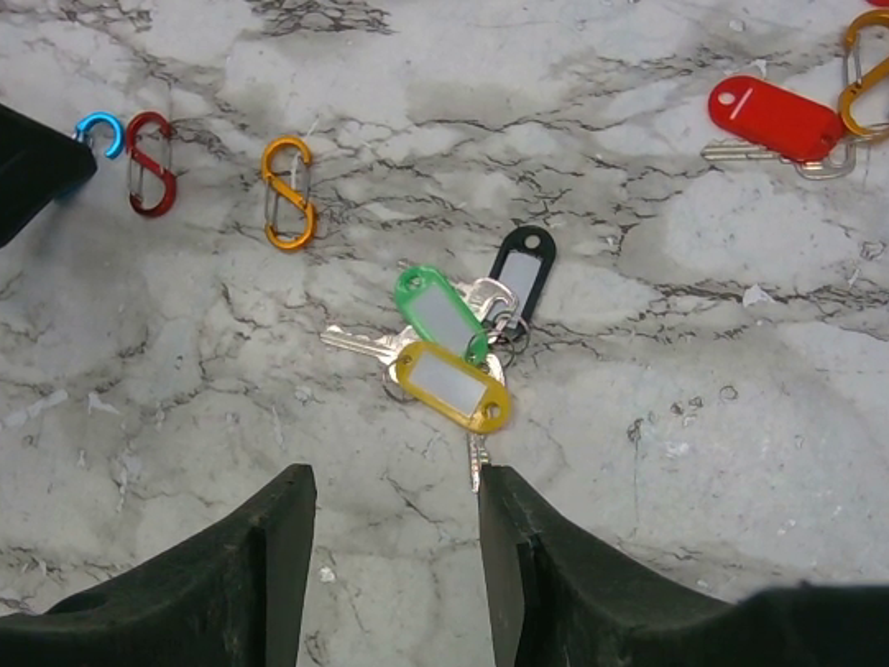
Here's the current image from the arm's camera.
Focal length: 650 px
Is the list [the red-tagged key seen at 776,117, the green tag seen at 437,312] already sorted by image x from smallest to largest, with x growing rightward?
No
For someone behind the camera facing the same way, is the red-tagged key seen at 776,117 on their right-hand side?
Yes
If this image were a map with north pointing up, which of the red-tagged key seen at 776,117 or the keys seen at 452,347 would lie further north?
The red-tagged key
